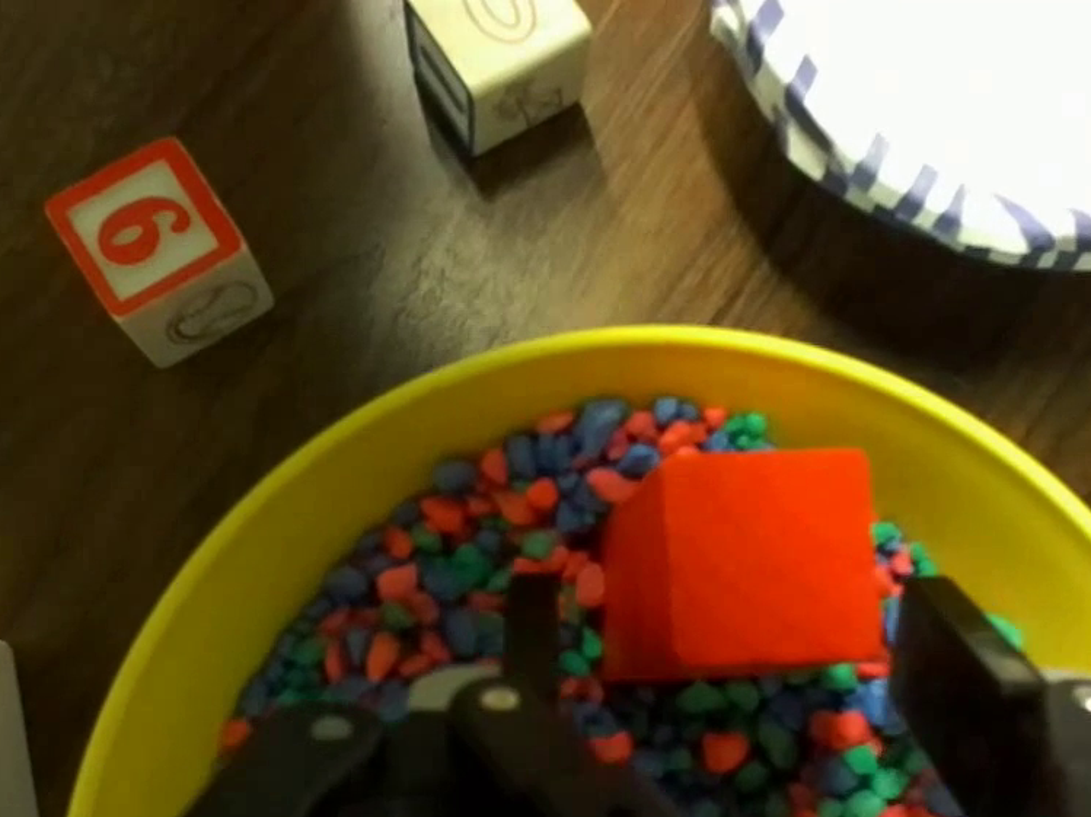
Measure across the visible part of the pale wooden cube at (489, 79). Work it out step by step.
Actual size ≈ 3.9 cm
Opposite edges: (414, 79), (581, 79)
Size in the image = 581 − 414 = 167 px
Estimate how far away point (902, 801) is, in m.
0.180
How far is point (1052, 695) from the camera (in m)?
0.127
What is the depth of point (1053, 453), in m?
0.246
